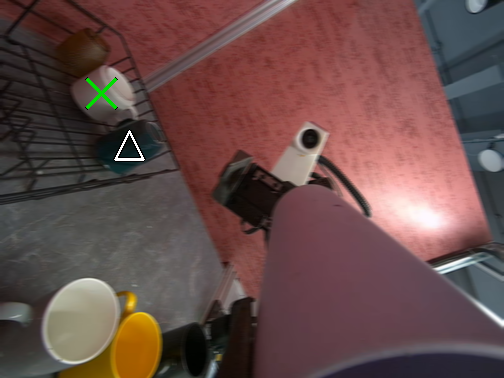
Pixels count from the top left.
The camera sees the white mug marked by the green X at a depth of 42.8 cm.
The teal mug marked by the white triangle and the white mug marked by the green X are 11.3 cm apart.
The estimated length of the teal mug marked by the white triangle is 13.1 cm.
